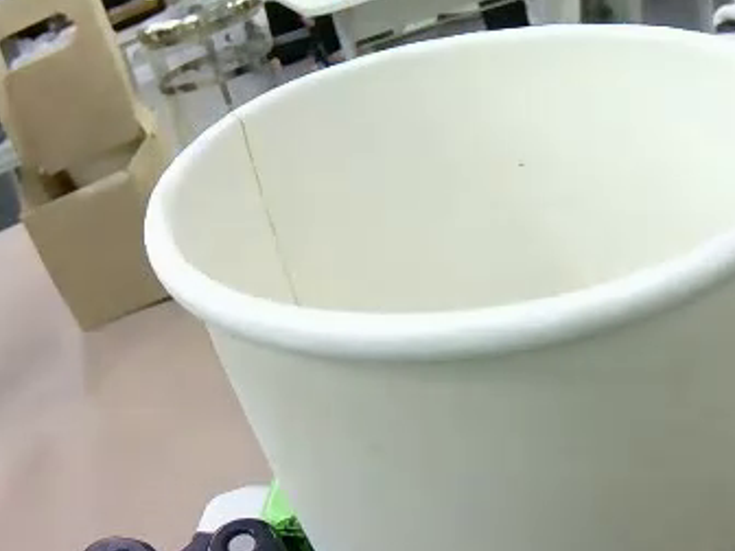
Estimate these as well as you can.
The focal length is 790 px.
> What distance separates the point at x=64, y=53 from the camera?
About 20.8 inches.
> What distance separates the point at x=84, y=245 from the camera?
About 19.9 inches.
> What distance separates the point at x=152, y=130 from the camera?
About 22.7 inches.
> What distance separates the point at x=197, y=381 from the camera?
About 17.1 inches.
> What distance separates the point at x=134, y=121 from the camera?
About 22.3 inches.
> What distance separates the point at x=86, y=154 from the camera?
About 22.2 inches.
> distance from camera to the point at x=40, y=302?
The depth is 23.6 inches.
